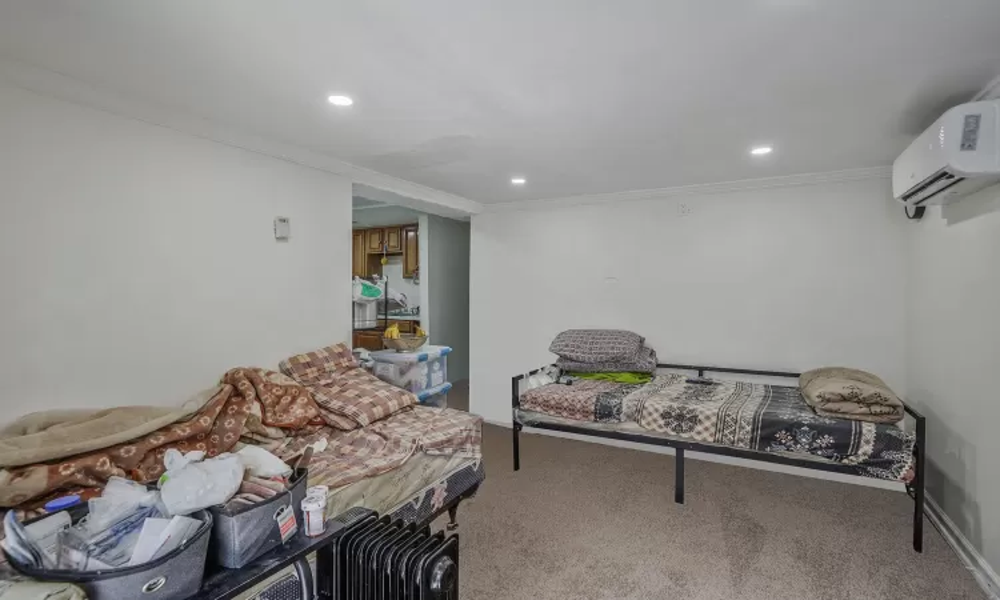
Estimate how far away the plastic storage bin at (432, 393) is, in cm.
388.0
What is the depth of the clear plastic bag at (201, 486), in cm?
119.8
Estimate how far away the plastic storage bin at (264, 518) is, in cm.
115.9
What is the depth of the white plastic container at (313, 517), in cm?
129.7
